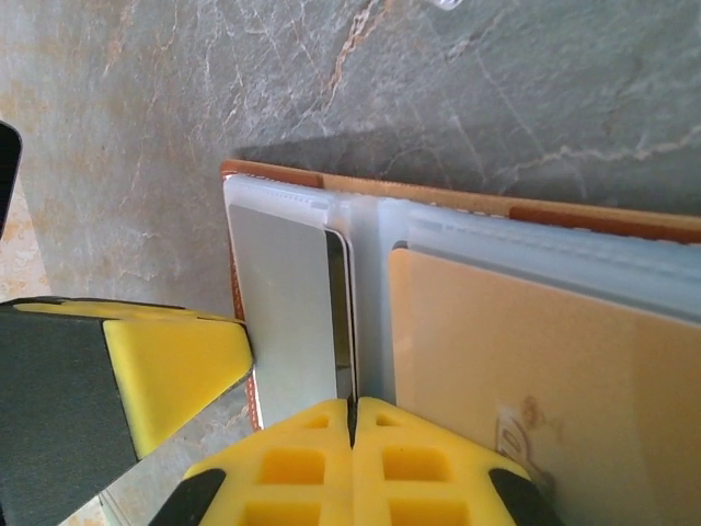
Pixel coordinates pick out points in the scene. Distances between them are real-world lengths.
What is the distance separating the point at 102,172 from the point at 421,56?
22.6cm

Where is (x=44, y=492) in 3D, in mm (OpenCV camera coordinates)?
(-73, 55, 100)

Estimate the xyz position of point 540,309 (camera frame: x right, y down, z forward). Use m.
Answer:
(0.027, 0.007, 0.061)

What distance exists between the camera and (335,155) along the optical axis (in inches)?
4.06

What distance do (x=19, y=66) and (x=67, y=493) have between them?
1.218 feet

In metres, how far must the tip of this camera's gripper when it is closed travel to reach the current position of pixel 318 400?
0.017

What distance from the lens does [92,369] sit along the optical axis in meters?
0.103

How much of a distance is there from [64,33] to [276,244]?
0.228 metres

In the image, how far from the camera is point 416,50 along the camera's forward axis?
0.267 feet

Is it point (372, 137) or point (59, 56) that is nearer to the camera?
point (372, 137)

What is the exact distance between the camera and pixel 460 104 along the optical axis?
3.05 inches

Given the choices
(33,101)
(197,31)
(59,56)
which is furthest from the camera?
(33,101)

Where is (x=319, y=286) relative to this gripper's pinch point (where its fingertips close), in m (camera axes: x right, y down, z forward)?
(-0.008, -0.029, 0.003)

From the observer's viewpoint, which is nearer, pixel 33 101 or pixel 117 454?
pixel 117 454

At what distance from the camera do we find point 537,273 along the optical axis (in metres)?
0.061

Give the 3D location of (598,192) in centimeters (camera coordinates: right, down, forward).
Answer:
(3.7, -1.0, 6.4)

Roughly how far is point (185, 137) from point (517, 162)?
12.8cm

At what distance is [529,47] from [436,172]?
0.026 meters

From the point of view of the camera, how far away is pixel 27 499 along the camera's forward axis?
0.099 metres

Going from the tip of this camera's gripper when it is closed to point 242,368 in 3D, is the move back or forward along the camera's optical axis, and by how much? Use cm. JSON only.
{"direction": "forward", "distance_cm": 3.4}

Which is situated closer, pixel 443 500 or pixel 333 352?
pixel 443 500

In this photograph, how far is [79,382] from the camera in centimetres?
10.3

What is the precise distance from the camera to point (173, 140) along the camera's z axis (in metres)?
0.166

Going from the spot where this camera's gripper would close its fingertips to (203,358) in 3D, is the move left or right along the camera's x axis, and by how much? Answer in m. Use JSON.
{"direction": "left", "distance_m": 0.043}

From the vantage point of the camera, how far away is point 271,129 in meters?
0.119

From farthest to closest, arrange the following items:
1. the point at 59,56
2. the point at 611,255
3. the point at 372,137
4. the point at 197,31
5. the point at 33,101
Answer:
the point at 33,101 > the point at 59,56 > the point at 197,31 > the point at 372,137 > the point at 611,255

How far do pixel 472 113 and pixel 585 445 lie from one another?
5.6cm
